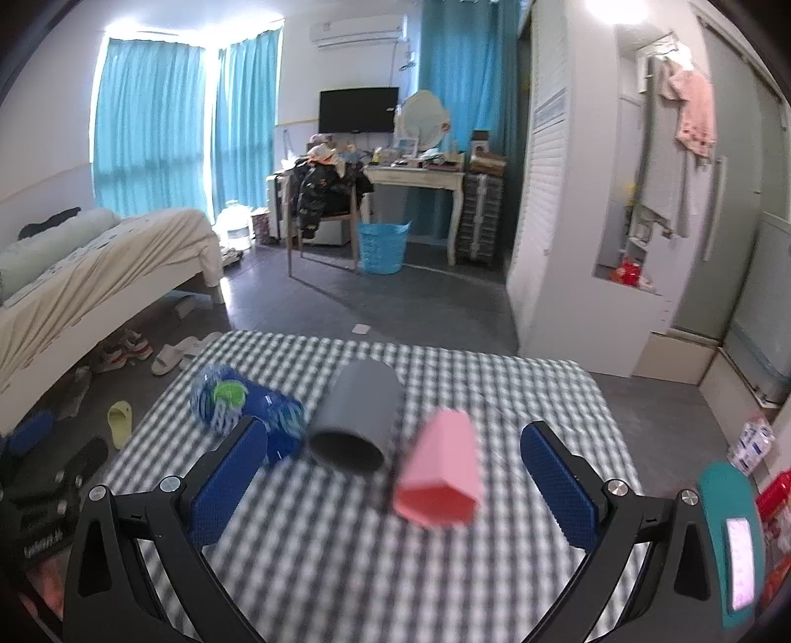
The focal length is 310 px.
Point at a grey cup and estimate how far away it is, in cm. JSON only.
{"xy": [355, 419], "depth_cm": 23.9}
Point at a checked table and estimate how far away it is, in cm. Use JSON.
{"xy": [346, 569], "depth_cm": 18.2}
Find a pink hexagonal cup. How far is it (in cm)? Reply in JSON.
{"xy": [439, 475], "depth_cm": 19.6}
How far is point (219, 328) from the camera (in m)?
1.381
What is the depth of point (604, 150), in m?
0.739
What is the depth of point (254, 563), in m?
0.173
